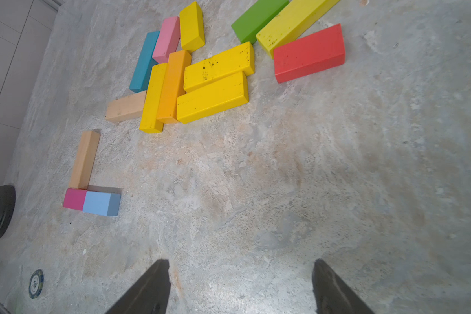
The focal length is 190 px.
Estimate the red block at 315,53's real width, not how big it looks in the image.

Approx. 3.3 centimetres.

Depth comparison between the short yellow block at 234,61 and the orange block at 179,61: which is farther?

The orange block.

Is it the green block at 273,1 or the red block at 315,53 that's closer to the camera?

The red block.

